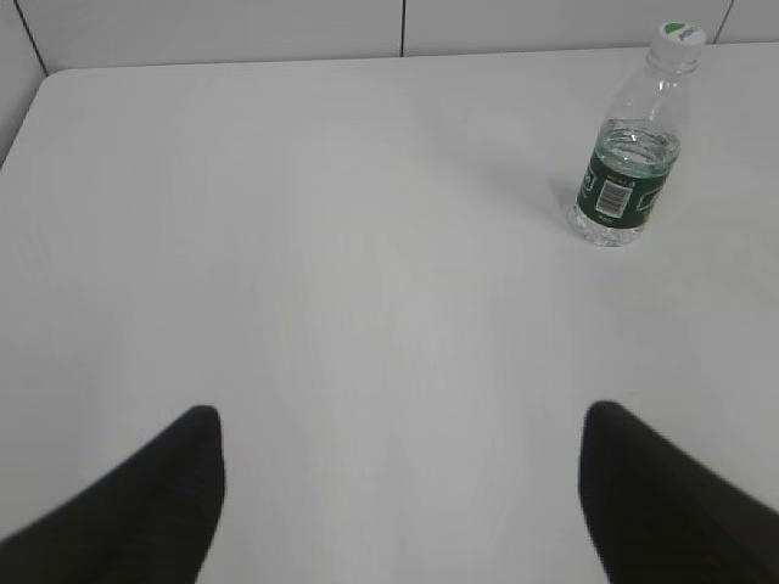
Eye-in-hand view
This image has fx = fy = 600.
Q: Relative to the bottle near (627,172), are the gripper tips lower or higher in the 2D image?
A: lower
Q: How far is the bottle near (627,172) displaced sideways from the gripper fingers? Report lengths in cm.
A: right by 17.1
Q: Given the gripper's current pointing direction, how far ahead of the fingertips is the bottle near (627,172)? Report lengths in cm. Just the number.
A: 34.9
